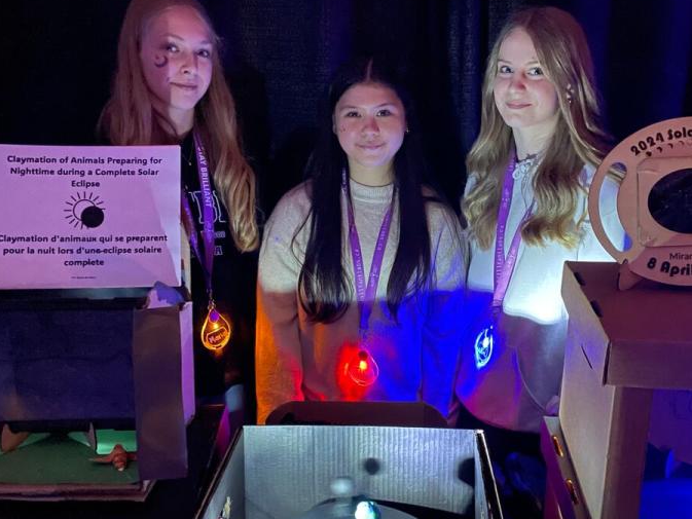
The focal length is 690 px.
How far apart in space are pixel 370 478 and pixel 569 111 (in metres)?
0.87

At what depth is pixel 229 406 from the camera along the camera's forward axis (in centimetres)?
169

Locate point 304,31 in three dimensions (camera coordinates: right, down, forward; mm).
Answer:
(-92, -514, 1575)

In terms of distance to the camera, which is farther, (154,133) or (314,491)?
(154,133)

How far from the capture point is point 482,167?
62.5 inches

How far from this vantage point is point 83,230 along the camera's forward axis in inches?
46.4

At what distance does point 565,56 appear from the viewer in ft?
4.70

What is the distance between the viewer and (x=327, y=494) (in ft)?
3.75

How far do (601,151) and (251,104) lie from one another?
798 millimetres

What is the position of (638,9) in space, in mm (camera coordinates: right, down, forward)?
(643, -549, 1507)

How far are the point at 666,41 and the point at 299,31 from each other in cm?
80

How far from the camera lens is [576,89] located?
1448mm

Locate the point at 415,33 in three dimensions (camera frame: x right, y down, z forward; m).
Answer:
(0.16, -0.51, 1.56)

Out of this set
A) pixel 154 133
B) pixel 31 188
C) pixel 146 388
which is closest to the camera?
pixel 146 388

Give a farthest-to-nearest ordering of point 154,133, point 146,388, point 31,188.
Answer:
1. point 154,133
2. point 31,188
3. point 146,388

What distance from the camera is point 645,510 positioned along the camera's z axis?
3.21 ft

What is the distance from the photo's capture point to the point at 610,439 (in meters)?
0.84

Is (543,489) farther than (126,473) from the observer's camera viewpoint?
Yes

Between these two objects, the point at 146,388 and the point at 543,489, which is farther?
the point at 543,489

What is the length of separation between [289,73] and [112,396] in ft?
2.80

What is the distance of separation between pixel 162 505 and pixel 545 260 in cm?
94

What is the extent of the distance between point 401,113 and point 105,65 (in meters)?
0.68

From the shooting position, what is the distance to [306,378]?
167 centimetres
